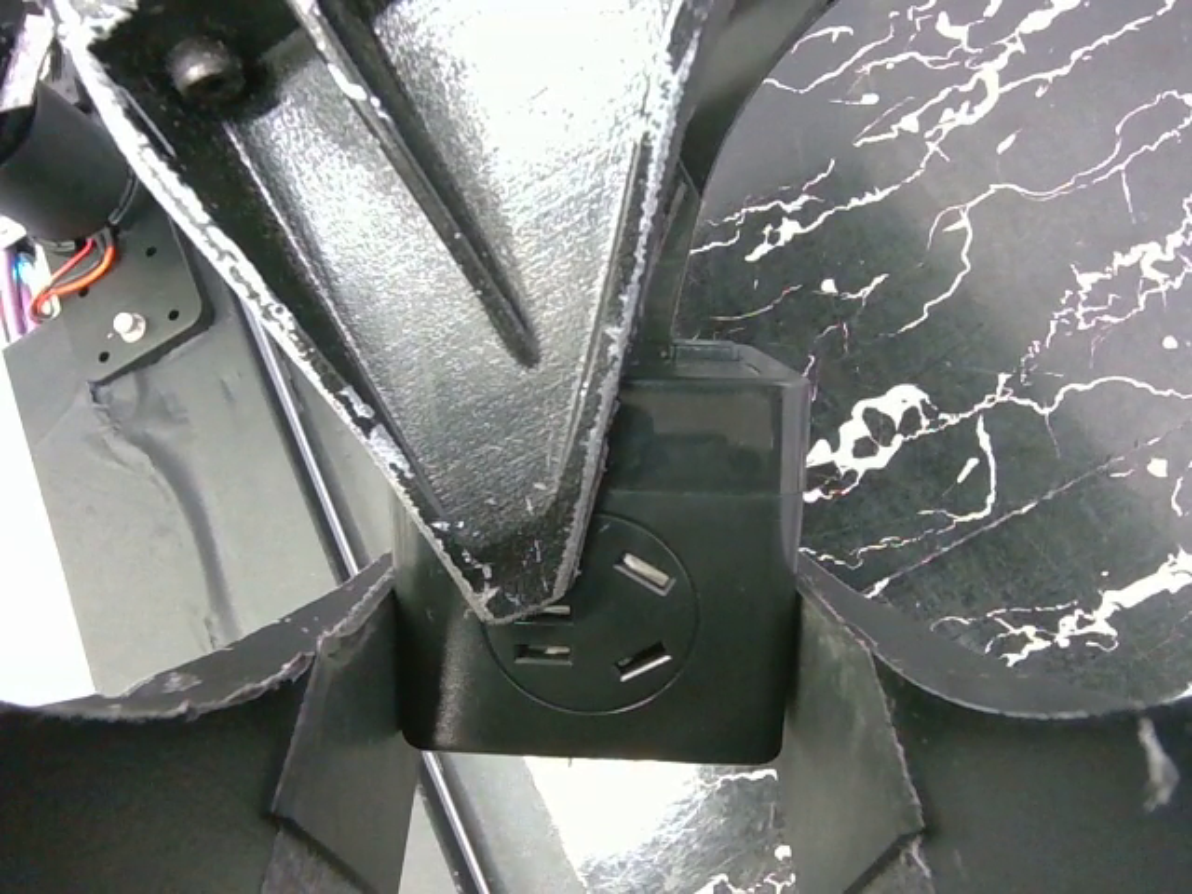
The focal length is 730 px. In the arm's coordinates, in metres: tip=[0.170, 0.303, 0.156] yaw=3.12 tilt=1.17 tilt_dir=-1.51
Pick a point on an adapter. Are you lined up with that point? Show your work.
Adapter: pixel (615, 596)
Spot straight below the gripper: (594, 549)
Gap right in the picture ~ 0.012 m
Gap up in the picture ~ -0.014 m
Picture right, in the arm's axes = (cos(yaw), sin(yaw)) = (cos(3.12), sin(3.12)) = (-1.000, 0.022)
Picture up, in the arm's axes = (-sin(yaw), cos(yaw)) = (-0.022, -1.000)
Move = gap right * picture right + gap up * picture up = 0.012 * (-1.000, 0.022) + (-0.014) * (-0.022, -1.000) = (-0.012, 0.014) m
New position = tip + move = (0.170, 0.303) + (-0.012, 0.014) = (0.158, 0.317) m
Length of the move = sqrt((-0.012)**2 + 0.014**2) = 0.018 m
Lined up (within 0.02 m)? 0.018 < 0.02, so yes
